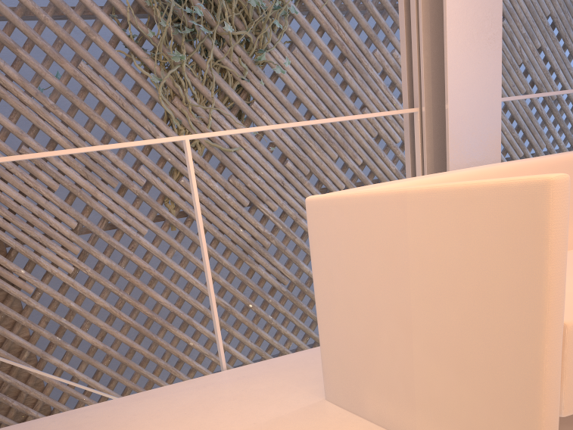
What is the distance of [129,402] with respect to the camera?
48.3 inches

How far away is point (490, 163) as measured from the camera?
159 cm

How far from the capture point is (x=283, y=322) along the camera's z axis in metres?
3.22

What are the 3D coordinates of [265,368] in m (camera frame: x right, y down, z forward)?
(-0.04, 0.32, 1.36)

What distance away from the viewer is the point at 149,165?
280 centimetres

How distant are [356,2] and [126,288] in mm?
1745

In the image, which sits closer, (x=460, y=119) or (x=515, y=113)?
(x=460, y=119)

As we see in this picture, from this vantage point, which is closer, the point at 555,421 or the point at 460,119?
the point at 555,421

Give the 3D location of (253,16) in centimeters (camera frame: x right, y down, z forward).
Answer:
(-15, -79, 310)

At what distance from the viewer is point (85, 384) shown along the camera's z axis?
13.2 ft

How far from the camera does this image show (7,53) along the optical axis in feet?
12.9

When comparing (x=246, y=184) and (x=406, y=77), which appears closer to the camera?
(x=406, y=77)

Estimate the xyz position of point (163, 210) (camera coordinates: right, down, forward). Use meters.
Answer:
(-0.53, -0.01, 2.82)

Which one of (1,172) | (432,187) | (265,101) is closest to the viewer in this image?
(432,187)

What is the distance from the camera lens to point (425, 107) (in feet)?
5.25

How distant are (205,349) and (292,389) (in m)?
1.79

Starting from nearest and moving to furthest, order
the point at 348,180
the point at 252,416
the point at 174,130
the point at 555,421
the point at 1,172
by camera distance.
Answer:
the point at 555,421
the point at 252,416
the point at 1,172
the point at 174,130
the point at 348,180

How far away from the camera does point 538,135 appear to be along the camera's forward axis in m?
4.13

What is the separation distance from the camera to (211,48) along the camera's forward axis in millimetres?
2905

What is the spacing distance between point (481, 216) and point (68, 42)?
2274 mm

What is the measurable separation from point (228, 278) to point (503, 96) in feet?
6.40

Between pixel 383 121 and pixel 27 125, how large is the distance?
2039 mm

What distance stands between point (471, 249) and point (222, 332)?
12.7ft
